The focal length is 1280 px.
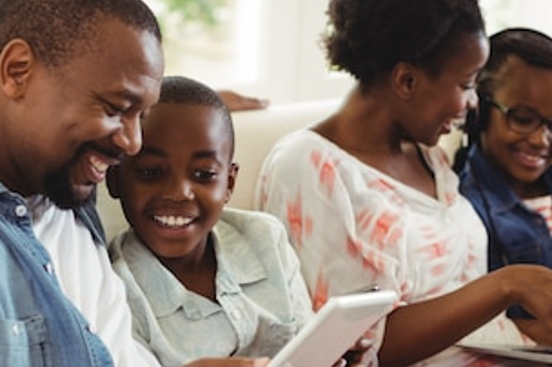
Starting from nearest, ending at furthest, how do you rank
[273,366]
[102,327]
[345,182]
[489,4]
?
[273,366], [102,327], [345,182], [489,4]

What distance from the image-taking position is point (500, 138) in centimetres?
236

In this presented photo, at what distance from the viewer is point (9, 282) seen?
140cm

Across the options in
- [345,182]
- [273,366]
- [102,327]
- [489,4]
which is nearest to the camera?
[273,366]

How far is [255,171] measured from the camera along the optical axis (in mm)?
2183

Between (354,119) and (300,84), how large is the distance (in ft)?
3.21

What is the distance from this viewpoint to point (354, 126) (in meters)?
2.14

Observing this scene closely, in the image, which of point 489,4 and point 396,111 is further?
point 489,4

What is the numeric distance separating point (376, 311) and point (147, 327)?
1.25 ft

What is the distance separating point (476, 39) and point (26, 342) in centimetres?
106

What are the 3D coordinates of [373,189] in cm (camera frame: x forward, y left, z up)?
(207, -16, -1)

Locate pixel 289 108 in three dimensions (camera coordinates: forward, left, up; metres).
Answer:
(2.35, -0.03, 0.14)

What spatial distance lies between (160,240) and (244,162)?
44cm

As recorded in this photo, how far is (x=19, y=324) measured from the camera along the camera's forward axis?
1.38 meters

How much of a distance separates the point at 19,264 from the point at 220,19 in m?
1.86

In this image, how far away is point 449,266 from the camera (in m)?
2.12

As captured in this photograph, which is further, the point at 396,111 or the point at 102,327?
the point at 396,111

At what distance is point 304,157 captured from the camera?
202cm

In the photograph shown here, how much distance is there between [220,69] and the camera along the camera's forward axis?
3.17m

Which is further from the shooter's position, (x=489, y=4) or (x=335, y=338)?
(x=489, y=4)

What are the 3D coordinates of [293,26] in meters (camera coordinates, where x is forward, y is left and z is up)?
(3.07, -0.04, 0.38)

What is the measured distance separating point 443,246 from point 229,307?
51 centimetres

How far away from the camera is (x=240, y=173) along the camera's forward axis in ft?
7.06
